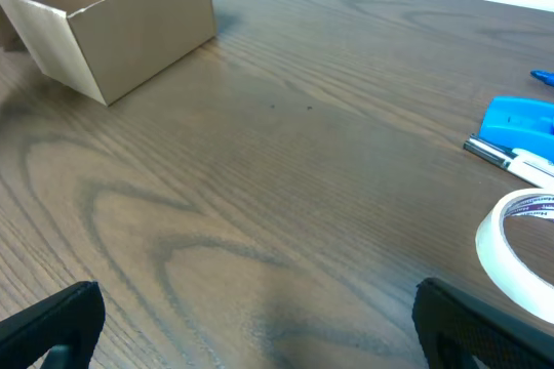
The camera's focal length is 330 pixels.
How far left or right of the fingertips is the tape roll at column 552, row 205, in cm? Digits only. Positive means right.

21.4

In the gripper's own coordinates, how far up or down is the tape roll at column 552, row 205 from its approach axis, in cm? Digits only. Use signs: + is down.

4.2

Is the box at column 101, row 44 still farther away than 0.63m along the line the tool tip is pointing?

no

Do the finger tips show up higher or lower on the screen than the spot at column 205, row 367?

higher

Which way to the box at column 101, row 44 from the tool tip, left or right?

left

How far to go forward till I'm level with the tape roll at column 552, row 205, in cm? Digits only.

13.9

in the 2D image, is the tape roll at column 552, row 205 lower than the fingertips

no

